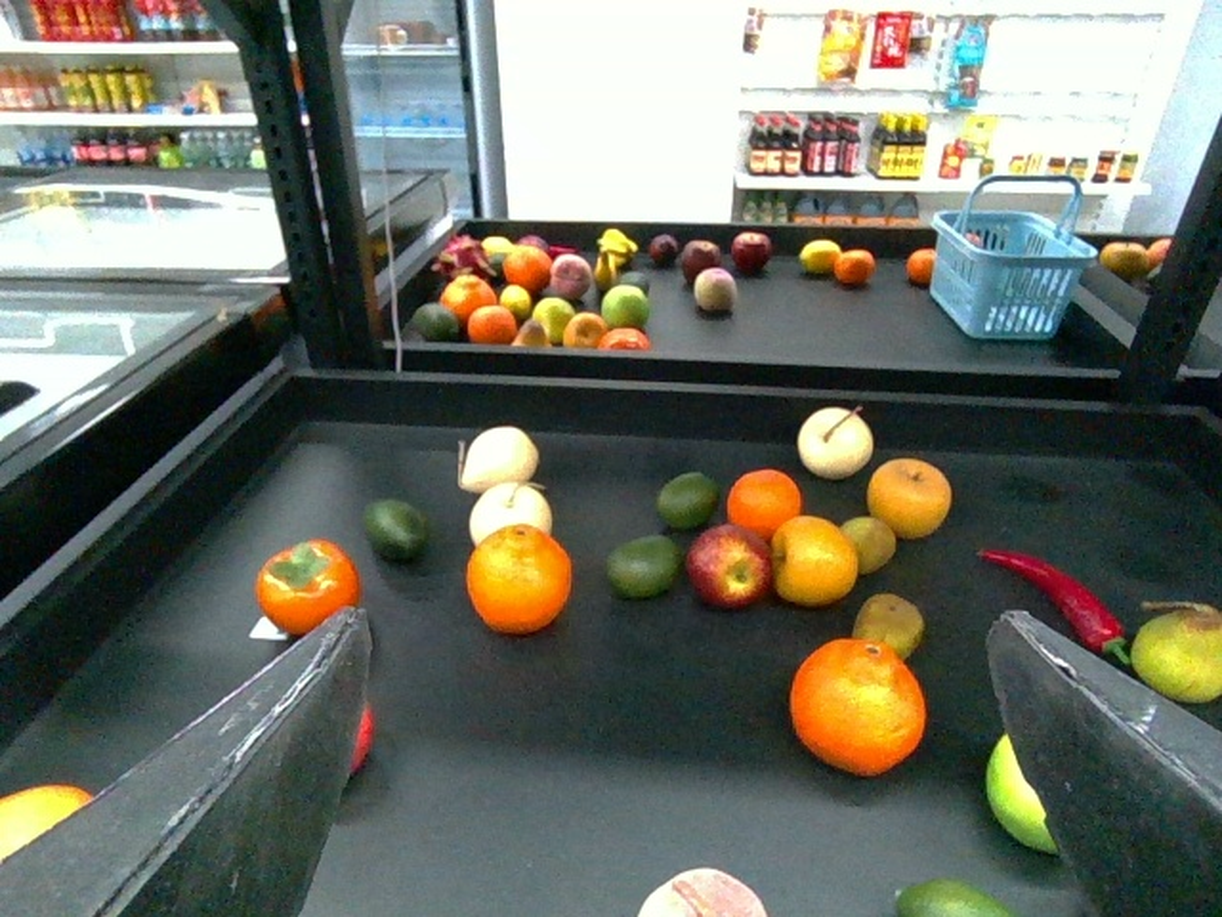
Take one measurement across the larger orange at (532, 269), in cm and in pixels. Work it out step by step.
Physical size ≈ 9.9 cm
Edge pixels: (507, 258), (548, 277)
Apparent size = √((548 − 507)² + (277 − 258)²) = 45 px
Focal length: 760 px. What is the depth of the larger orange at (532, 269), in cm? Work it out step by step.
Depth = focal length × physical size ÷ apparent size = 760 × 9.9 ÷ 45 = 167.2 cm
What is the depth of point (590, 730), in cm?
62.1
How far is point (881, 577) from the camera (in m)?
0.79
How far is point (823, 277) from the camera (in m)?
1.77
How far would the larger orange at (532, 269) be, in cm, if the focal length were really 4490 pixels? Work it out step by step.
Depth = focal length × physical size ÷ apparent size = 4490 × 9.9 ÷ 45 = 987.8 cm
